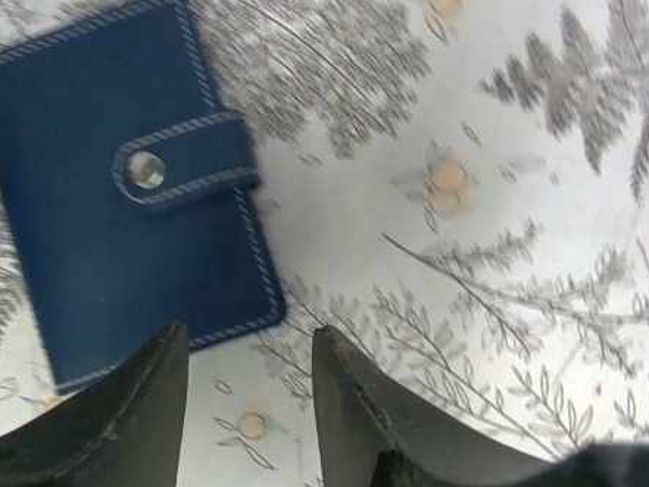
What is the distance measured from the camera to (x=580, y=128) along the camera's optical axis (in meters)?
0.19

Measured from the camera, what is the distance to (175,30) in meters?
0.19

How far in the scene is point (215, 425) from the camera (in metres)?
0.19

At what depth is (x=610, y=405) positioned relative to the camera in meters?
0.18

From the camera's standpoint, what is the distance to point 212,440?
189 millimetres

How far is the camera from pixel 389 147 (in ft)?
0.63

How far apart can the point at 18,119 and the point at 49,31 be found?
1.12 inches

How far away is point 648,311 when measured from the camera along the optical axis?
0.608ft

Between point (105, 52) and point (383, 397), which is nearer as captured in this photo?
point (383, 397)

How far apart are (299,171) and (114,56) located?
6.6 cm

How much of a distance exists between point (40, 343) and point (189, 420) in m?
0.05

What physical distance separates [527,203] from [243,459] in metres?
0.11

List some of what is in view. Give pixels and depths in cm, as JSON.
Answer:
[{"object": "card holder", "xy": [115, 189], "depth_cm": 18.2}]

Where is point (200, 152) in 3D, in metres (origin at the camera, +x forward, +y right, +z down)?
(0.176, -0.035, -0.025)

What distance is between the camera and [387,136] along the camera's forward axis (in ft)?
0.64

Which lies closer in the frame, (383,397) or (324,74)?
(383,397)

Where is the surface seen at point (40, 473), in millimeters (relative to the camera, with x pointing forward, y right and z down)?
(61, -29, 23)

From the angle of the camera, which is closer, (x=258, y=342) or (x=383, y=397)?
(x=383, y=397)
